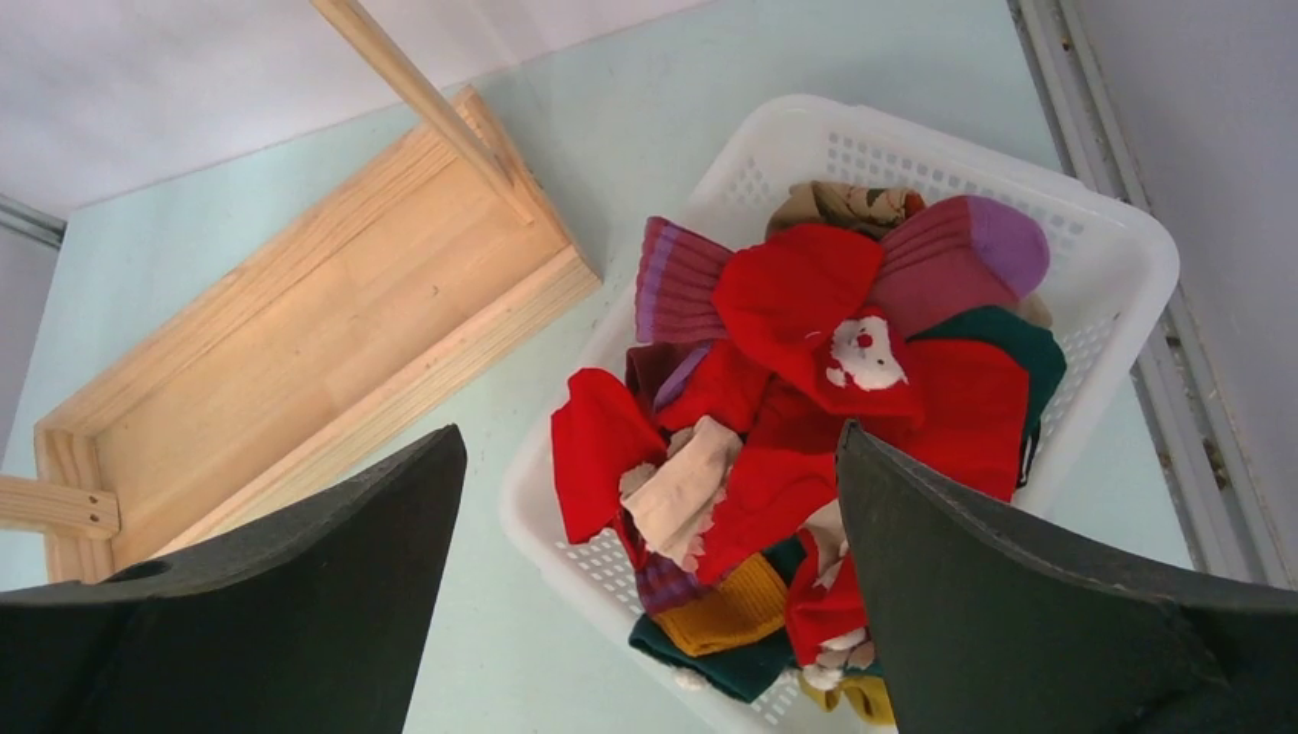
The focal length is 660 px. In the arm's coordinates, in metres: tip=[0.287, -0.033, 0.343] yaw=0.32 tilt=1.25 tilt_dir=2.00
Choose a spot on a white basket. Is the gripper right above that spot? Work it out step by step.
White basket: pixel (808, 138)
Where the gripper would land: (774, 527)
Error right in the picture ~ 0.031 m
Error up in the picture ~ 0.260 m
Picture right, in the arm's axes = (cos(yaw), sin(yaw)) = (cos(0.32), sin(0.32)) = (0.949, 0.315)
Picture up, in the arm's axes = (-sin(yaw), cos(yaw)) = (-0.315, 0.949)
Move = error right * picture right + error up * picture up = 0.031 * (0.949, 0.315) + 0.260 * (-0.315, 0.949) = (-0.052, 0.257) m
Target = tip + move = (0.287, -0.033) + (-0.052, 0.257) = (0.235, 0.224) m
Distance to move = sqrt((-0.052)**2 + 0.257**2) = 0.262 m
Lined up (within 0.02 m)? 0.262 >= 0.02, so no
